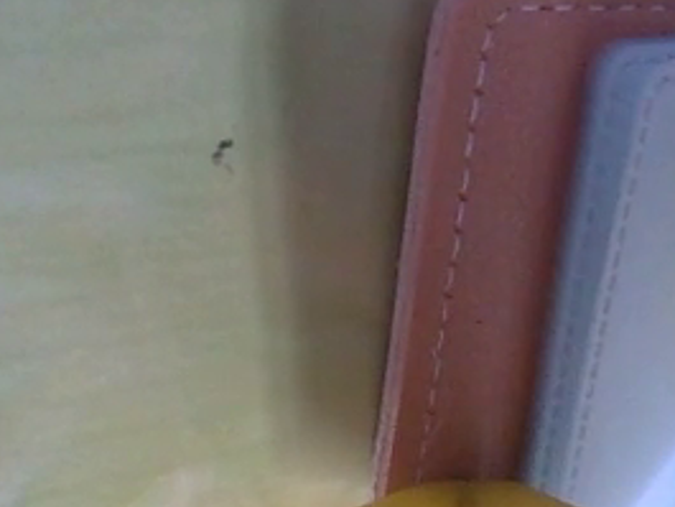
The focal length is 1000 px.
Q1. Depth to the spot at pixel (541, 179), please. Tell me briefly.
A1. Around 81 millimetres.

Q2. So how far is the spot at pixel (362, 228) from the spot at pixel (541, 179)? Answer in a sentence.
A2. They're about 15 millimetres apart.

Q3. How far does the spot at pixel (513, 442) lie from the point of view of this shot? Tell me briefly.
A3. 92 millimetres, roughly.

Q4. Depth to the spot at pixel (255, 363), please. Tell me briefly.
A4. About 83 millimetres.

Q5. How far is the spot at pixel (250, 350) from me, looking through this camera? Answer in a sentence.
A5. It's 82 millimetres away.

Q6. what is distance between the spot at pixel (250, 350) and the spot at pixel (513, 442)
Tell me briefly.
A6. About 27 millimetres.

